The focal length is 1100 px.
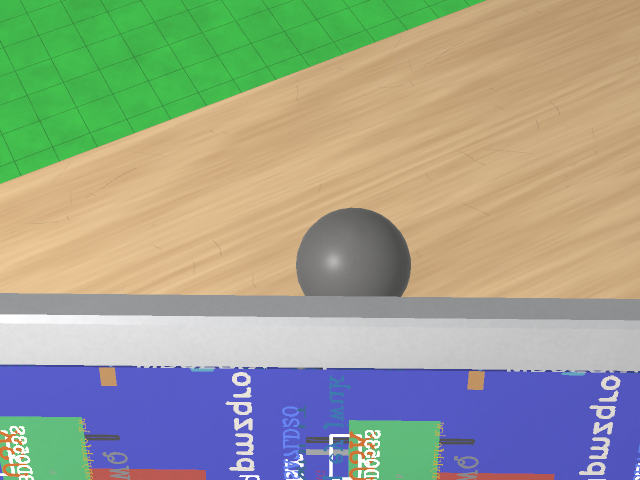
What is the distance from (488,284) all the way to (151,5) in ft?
4.68

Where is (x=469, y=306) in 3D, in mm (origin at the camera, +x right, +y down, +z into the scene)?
(24, 10, 173)

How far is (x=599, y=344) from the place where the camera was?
17.1 centimetres

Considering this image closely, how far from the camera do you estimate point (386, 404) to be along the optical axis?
0.18m

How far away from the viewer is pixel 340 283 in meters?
0.36

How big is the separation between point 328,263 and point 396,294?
2.7cm

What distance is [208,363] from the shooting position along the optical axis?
0.17m

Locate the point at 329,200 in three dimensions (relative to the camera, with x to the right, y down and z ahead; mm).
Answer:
(4, -15, 422)

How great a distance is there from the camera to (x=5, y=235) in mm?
414

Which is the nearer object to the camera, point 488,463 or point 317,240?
point 488,463

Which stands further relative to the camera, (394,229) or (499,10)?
(499,10)

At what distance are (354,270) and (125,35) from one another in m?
1.41

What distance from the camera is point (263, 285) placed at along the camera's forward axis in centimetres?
39.9

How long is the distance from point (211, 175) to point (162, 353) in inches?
10.26

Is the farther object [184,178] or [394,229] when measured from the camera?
[184,178]

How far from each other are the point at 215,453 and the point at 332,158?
261 mm

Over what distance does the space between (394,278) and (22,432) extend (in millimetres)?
200

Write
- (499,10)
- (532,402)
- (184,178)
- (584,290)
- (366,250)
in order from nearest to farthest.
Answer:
(532,402), (366,250), (584,290), (184,178), (499,10)

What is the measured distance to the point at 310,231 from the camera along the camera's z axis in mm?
374

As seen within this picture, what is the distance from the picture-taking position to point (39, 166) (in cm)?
154.1

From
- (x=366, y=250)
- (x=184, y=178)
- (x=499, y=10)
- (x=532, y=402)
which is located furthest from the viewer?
(x=499, y=10)

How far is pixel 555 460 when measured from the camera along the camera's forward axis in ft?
0.60

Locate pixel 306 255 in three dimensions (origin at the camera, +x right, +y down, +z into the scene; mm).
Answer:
(-5, 5, 369)
